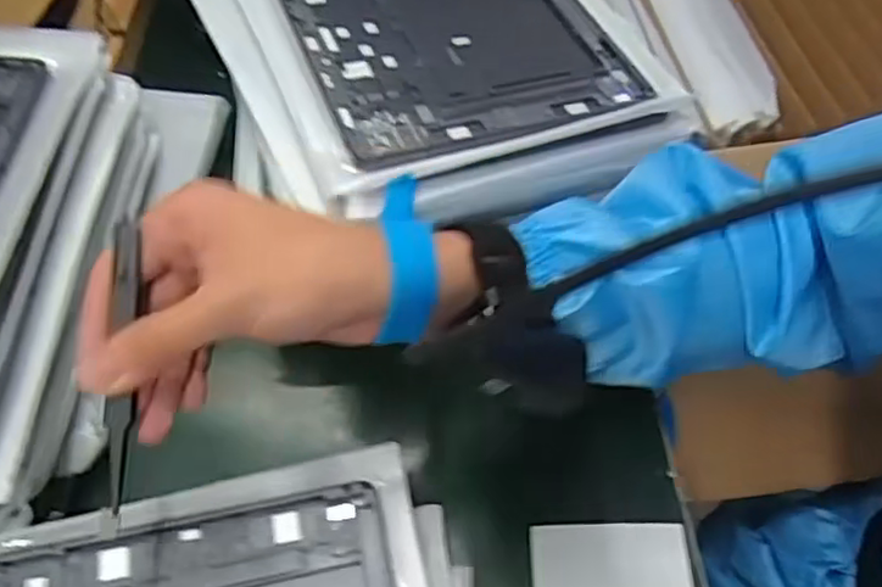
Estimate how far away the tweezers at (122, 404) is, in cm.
29.0
